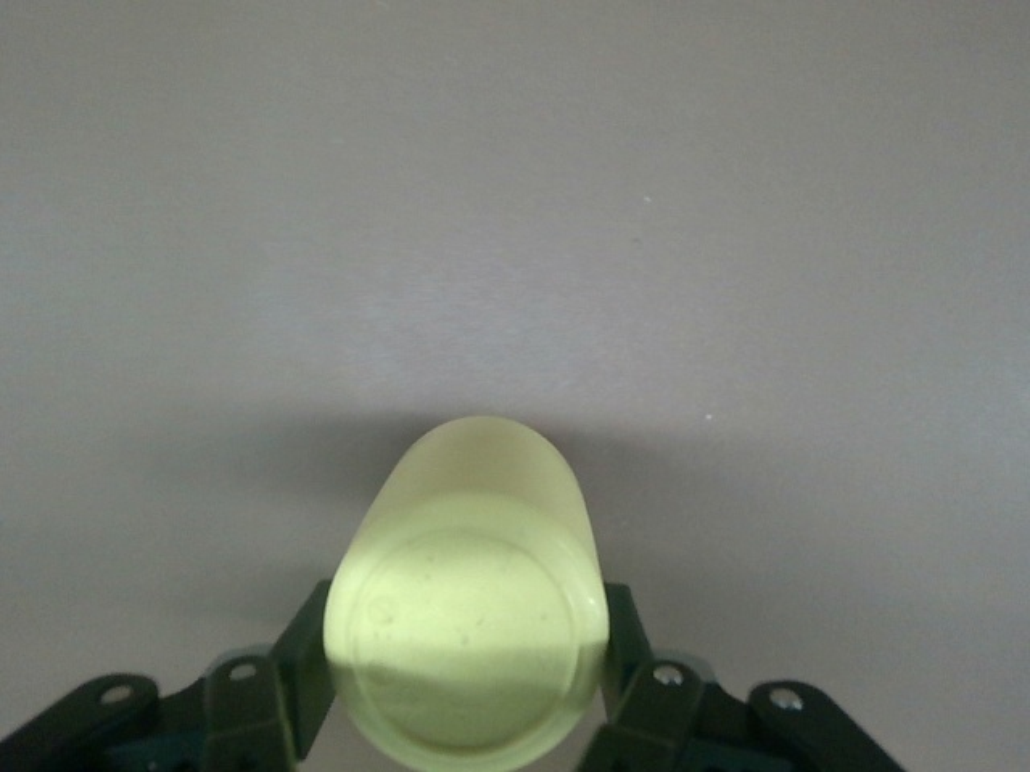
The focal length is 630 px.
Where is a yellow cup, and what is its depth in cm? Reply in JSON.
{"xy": [467, 611], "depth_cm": 13.0}
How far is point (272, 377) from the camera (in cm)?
22.3
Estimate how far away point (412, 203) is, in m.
0.225
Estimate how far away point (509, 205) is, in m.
0.226
